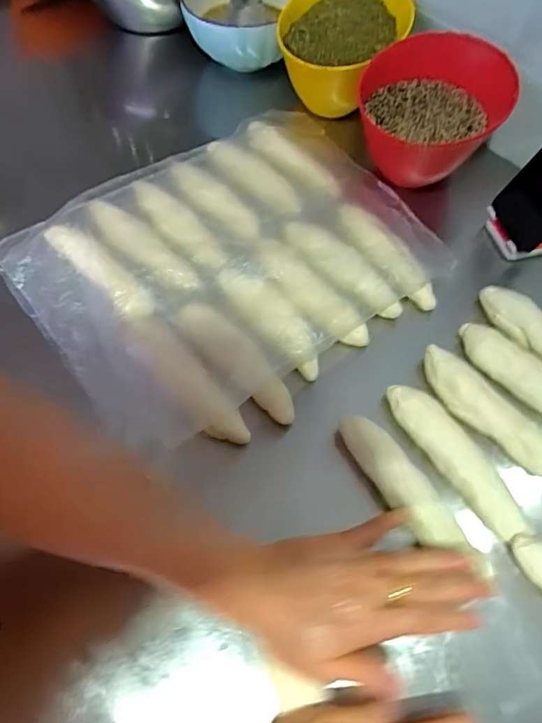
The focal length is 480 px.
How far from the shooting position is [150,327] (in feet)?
1.57

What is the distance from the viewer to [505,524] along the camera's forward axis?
398 millimetres

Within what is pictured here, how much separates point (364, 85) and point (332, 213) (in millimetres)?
170

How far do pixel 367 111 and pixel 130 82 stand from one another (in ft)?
1.58

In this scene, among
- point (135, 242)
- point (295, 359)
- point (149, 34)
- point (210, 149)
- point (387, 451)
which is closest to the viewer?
point (387, 451)

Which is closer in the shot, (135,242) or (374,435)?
(374,435)

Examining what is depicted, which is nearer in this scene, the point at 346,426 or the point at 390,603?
the point at 390,603

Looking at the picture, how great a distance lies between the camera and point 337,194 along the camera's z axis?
0.57 meters

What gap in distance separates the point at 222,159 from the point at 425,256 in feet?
0.87

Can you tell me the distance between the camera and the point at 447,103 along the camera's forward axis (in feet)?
1.88

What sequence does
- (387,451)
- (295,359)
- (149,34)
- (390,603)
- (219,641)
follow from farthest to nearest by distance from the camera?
1. (149,34)
2. (295,359)
3. (387,451)
4. (219,641)
5. (390,603)

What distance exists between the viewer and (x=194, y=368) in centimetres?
45.0

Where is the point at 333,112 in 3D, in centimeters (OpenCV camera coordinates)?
(8.5, -34.0, 66.0)

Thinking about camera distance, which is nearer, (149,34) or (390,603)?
(390,603)

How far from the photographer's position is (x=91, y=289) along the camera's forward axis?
50.4 cm

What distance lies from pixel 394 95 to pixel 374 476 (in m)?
0.46

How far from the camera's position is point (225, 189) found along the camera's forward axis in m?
0.56

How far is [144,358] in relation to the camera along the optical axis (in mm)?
465

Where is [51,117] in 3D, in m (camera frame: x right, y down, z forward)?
(-0.352, -0.391, 0.776)

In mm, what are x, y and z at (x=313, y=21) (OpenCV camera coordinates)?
(57, -453, 645)

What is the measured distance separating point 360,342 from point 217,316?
0.15 metres

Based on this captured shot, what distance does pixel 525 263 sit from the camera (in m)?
0.58

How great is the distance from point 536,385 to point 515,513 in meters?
0.13
